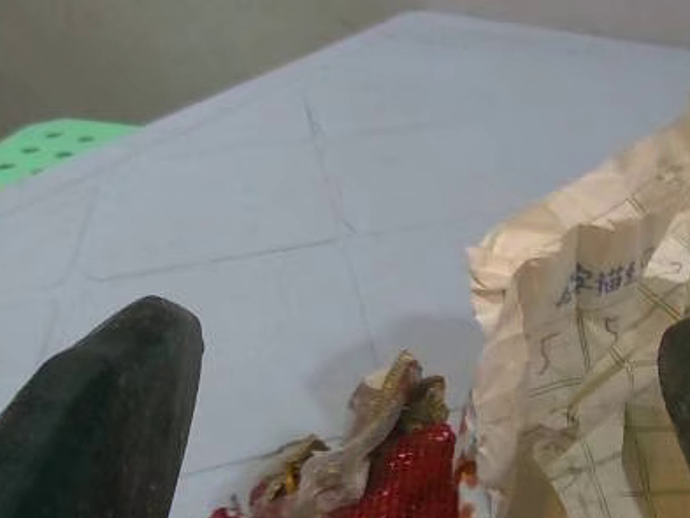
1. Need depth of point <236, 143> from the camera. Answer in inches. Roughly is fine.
16 in
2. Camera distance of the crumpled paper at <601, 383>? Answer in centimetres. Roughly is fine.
14 cm
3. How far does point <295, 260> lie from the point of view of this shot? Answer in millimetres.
293 mm
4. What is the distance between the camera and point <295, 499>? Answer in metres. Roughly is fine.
0.14 m
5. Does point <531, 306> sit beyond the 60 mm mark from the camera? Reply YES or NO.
YES
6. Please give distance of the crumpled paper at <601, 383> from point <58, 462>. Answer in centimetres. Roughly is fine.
11 cm
